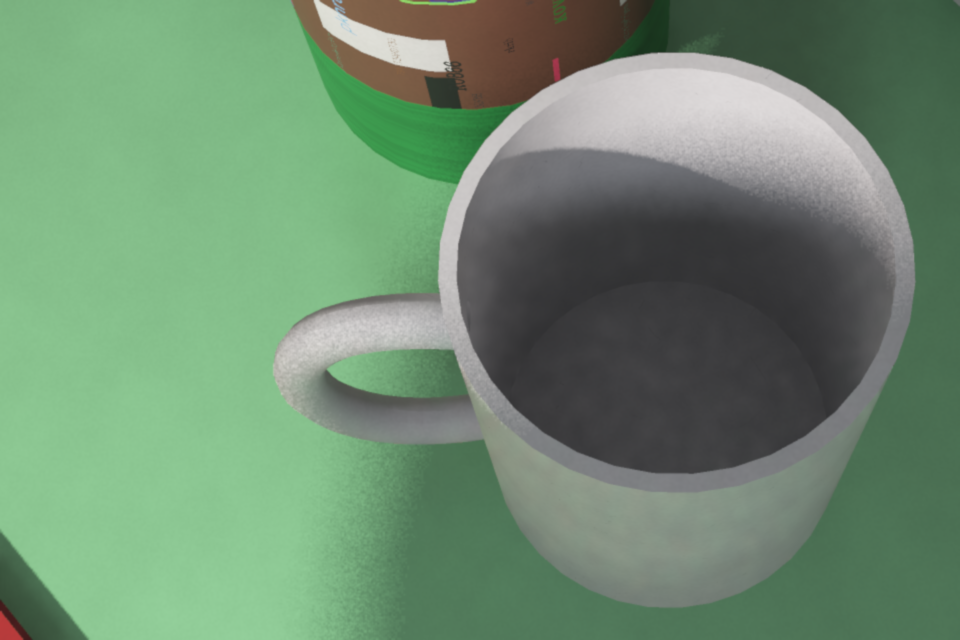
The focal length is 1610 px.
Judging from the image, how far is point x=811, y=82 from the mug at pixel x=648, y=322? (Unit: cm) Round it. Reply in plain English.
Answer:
Roughly 7 cm in a straight line.
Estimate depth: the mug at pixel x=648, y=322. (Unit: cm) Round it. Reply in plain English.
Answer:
Roughly 36 cm.
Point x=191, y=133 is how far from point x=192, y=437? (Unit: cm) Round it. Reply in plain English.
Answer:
Roughly 8 cm.
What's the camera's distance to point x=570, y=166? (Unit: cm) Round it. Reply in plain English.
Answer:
30 cm or so.
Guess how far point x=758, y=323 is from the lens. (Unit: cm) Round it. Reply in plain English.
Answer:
Estimated at 36 cm.
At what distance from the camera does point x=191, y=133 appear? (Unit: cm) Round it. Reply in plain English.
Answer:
Roughly 40 cm.
